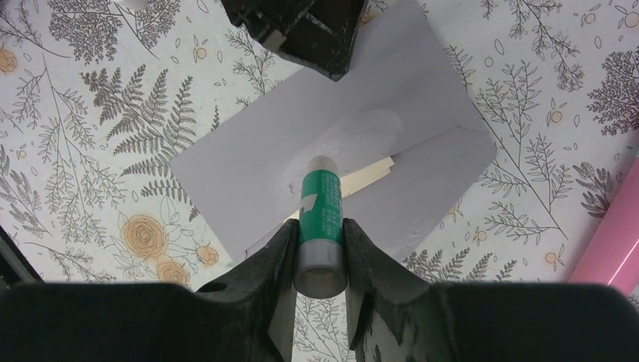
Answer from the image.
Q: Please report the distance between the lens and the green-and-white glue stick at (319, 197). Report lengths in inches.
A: ~5.5 inches
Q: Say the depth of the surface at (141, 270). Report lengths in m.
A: ~0.285 meters
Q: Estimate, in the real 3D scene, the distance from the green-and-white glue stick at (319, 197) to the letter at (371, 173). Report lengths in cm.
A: ~11.4 centimeters
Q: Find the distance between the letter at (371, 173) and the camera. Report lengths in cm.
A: ~24.7 centimeters
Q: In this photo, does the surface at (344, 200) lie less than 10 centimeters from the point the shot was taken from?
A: no
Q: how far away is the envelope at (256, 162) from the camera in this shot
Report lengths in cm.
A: ~25.4 centimeters
